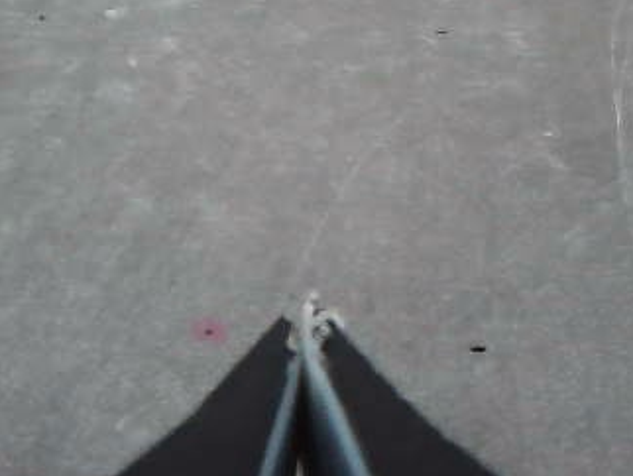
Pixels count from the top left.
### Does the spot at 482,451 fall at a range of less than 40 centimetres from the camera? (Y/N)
Y.

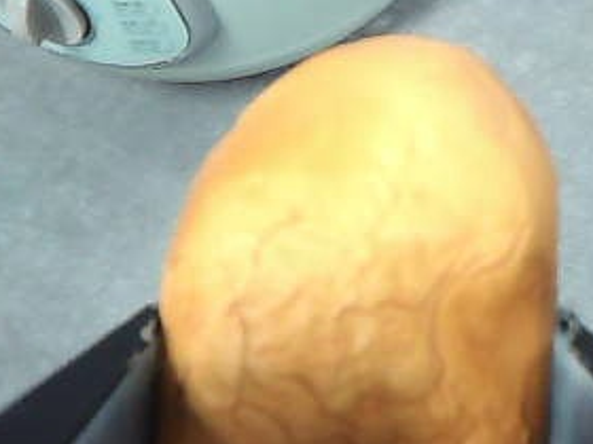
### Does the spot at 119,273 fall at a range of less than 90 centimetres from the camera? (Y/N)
Y.

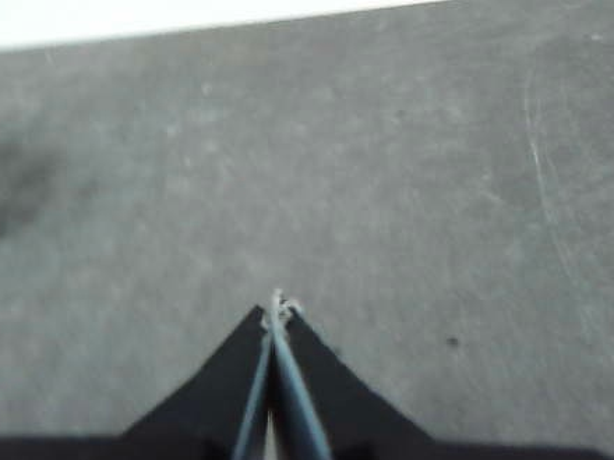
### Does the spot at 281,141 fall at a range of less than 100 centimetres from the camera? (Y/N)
Y.

